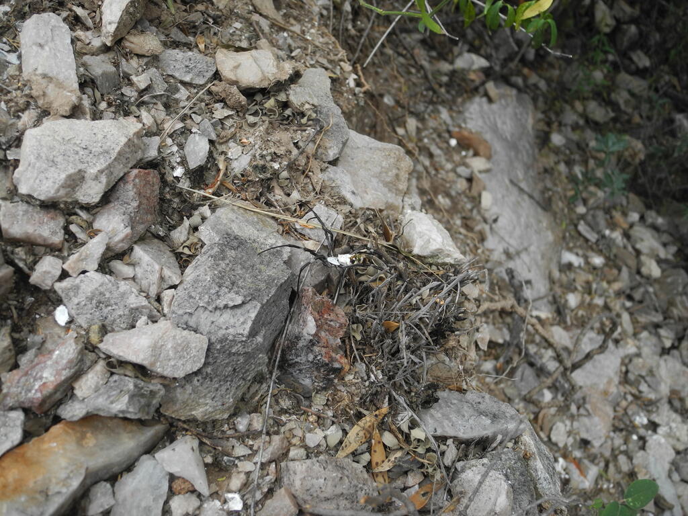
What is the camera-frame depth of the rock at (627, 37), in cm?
66.0
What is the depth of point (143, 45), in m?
0.759
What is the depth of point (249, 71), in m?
0.722
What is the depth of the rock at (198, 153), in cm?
66.5
